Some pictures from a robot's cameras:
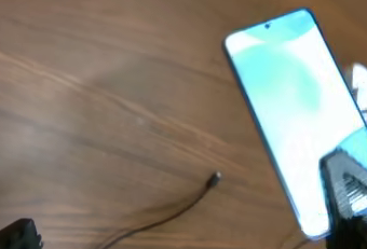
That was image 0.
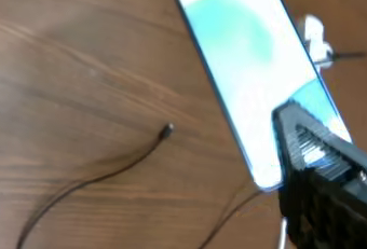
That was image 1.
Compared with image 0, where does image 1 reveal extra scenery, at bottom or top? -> bottom
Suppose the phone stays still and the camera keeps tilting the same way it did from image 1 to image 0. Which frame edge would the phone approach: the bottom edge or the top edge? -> the bottom edge
